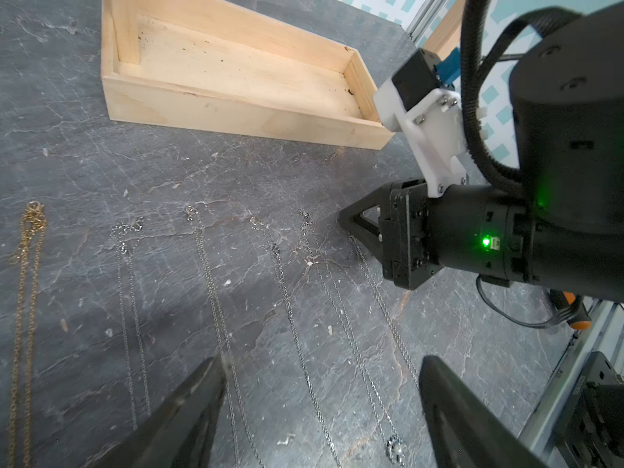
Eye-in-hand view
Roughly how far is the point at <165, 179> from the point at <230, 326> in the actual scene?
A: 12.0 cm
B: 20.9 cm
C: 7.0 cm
A
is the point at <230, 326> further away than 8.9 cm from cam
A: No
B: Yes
B
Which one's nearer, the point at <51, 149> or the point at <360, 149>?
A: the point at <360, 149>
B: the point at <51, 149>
B
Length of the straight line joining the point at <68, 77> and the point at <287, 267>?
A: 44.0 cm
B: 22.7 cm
B
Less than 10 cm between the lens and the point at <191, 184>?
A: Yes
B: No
B
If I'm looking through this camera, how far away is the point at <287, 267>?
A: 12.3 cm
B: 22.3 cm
B
